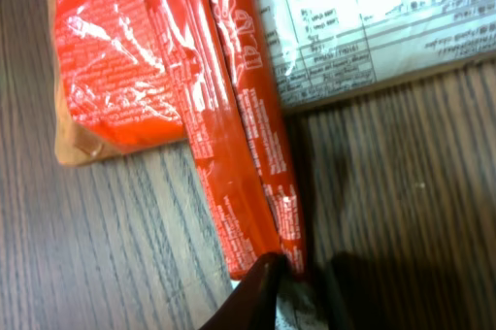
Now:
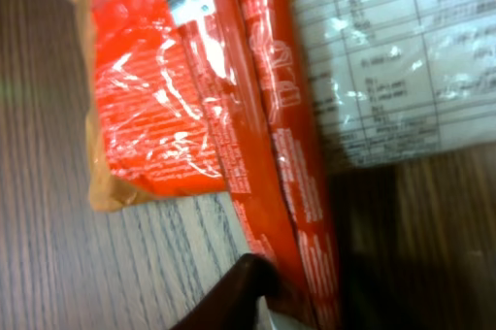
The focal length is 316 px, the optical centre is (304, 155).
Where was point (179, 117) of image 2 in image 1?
[135, 63]
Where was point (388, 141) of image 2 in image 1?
[326, 70]
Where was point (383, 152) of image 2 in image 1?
[324, 83]
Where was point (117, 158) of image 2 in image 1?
[78, 103]
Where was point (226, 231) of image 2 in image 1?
[190, 184]
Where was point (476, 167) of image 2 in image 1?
[418, 104]
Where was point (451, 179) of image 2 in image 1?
[396, 117]
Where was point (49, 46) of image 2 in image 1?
[20, 19]
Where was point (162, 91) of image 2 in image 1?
[119, 38]
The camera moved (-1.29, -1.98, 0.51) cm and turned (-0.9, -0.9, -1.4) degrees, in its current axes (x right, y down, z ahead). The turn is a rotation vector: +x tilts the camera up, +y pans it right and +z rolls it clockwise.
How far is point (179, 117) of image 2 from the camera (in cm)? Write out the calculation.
Match in image 1: (135, 63)
Lens distortion: small
Corrected for the turn = (135, 63) rotated by (0.9, 0.9, 1.4) degrees = (143, 54)
Parallax in y = 54 − 117 = -63 px
Pixels from centre = 54 − 155 = -101 px
Depth = (focal length × move down − pixels from centre × move ahead) ÷ parallax = (316 × (-1.98) − (-101) × 0.51) ÷ (-63) = (-625.68 − (-51.51)) ÷ (-63) = -574.17 ÷ (-63) = 9.1 cm
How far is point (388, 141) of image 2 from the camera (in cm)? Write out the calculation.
Match in image 1: (326, 70)
Lens distortion: small
Corrected for the turn = (326, 70) rotated by (0.9, 0.9, 1.4) degrees = (333, 65)
Parallax in y = 65 − 141 = -76 px
Pixels from centre = 65 − 155 = -90 px
Depth = (focal length × move down − pixels from centre × move ahead) ÷ parallax = (316 × (-1.98) − (-90) × 0.51) ÷ (-76) = (-625.68 − (-45.9)) ÷ (-76) = -579.78 ÷ (-76) = 7.6 cm
